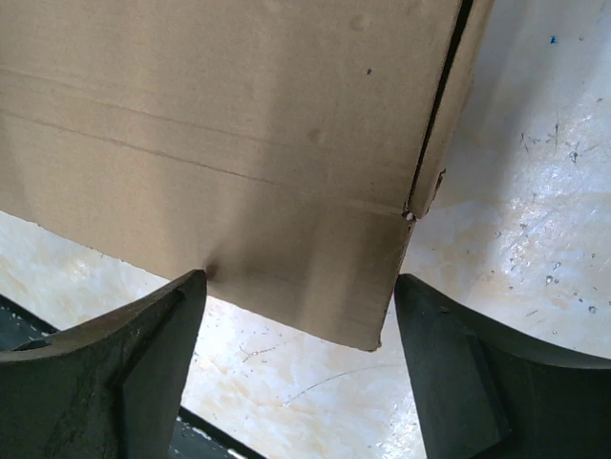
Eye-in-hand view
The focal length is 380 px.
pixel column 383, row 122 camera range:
10.4 cm
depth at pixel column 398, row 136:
10.4 cm
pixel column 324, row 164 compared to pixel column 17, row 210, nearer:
pixel column 324, row 164
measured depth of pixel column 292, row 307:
14.2 cm
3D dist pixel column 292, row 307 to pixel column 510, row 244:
9.8 cm
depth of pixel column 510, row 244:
16.1 cm
